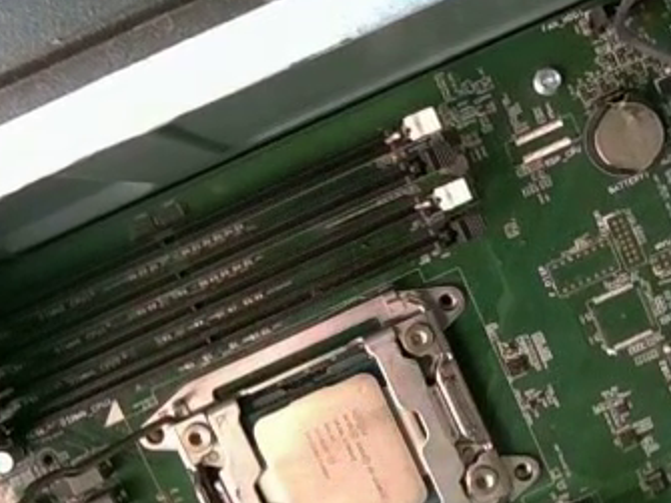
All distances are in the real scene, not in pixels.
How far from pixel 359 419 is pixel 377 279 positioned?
0.040 m

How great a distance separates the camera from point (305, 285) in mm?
229

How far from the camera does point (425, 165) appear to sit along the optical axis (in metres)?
0.217

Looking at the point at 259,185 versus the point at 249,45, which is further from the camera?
the point at 259,185

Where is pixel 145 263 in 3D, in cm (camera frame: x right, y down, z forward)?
(-5.4, 0.3, 23.1)

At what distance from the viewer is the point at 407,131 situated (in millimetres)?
214

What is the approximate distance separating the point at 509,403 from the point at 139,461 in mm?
110

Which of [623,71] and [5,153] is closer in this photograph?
[5,153]

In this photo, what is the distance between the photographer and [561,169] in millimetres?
227

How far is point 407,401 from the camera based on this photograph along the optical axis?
0.739ft

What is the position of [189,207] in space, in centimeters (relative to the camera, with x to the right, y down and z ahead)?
(-4.2, -1.3, 23.0)

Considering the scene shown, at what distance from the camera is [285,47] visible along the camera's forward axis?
8.1cm

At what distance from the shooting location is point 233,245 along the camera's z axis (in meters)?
0.229

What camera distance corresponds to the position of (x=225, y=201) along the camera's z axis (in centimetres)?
23.0

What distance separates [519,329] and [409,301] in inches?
1.34

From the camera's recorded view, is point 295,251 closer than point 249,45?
No

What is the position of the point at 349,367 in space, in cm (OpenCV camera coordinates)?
(0.4, 3.3, 22.8)

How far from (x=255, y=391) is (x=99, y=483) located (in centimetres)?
5.2

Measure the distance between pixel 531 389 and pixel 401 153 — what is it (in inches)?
3.13

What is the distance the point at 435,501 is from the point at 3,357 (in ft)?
0.431

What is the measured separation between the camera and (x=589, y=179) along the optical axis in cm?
22.7
